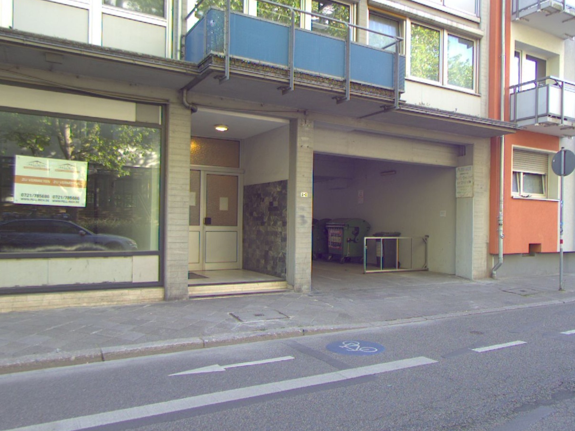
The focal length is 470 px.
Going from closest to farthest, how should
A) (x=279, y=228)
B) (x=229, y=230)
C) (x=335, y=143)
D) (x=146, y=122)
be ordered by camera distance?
1. (x=146, y=122)
2. (x=279, y=228)
3. (x=335, y=143)
4. (x=229, y=230)

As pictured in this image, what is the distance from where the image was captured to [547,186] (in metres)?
13.7

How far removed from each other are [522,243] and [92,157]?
472 inches

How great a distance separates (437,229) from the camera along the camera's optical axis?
519 inches

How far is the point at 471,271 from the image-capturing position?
12112mm

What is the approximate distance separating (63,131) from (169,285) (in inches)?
140

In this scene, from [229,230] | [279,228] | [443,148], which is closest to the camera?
[279,228]

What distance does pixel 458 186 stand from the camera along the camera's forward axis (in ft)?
40.6

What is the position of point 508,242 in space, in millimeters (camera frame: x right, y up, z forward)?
(5908, -685, 12527)

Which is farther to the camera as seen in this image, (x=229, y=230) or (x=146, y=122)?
(x=229, y=230)

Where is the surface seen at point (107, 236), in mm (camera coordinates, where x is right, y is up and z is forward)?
(-4929, -550, 12999)

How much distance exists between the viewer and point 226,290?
8748 millimetres

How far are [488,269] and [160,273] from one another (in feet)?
27.9

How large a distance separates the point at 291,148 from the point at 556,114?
23.3 ft

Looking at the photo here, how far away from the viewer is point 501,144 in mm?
12393

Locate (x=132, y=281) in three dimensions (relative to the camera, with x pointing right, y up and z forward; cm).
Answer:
(-264, -108, 803)

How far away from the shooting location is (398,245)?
1452 cm

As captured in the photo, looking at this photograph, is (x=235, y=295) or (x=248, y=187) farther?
(x=248, y=187)

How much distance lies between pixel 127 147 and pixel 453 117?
289 inches

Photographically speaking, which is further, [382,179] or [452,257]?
[382,179]

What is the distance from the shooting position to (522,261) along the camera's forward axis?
13.1 metres

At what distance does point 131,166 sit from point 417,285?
6631 millimetres

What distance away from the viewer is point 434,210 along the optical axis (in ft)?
43.7
